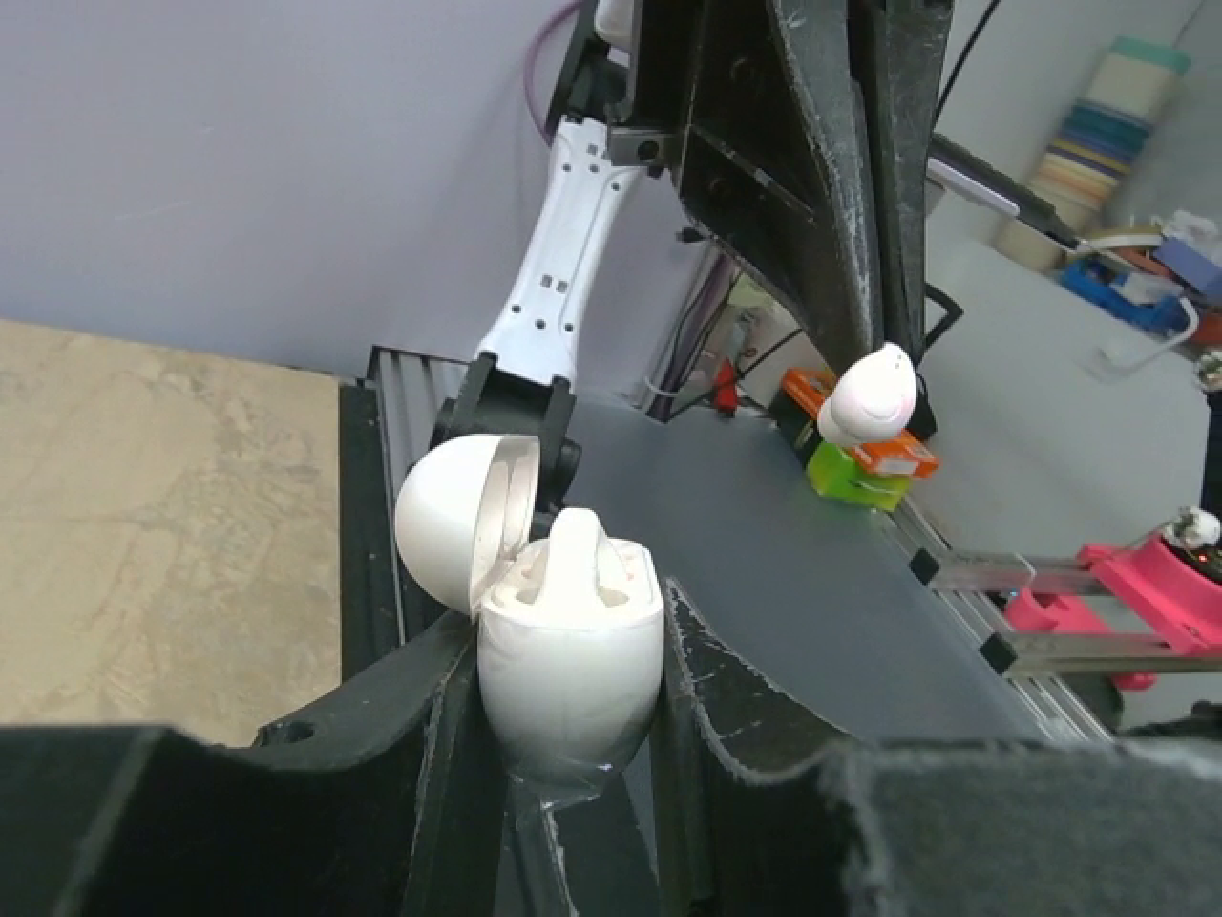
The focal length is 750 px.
1. Is the white curved earbud at (871, 402) small enough across to fit a 2in opening? Return a boolean.
true
2. Is the white curved earbud at (871, 402) or is the rounded white lid at (464, 507) the farther one from the camera?
The white curved earbud is the farther one.
3. Estimate the true distance between the white curved earbud at (871, 402) and the white egg-shaped plastic charging case at (566, 602).
I get 3in.
